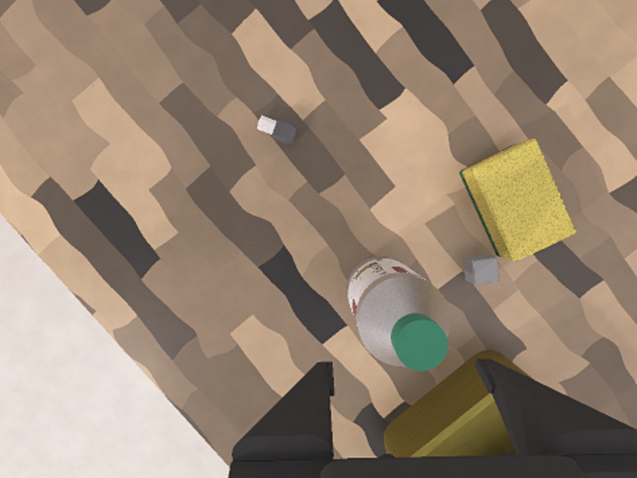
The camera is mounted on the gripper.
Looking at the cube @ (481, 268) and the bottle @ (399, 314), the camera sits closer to the bottle.
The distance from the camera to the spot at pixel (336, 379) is 34 centimetres.
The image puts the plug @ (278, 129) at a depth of 31 centimetres.
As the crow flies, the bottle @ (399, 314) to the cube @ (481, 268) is 13 centimetres.
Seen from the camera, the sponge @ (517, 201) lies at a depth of 30 centimetres.
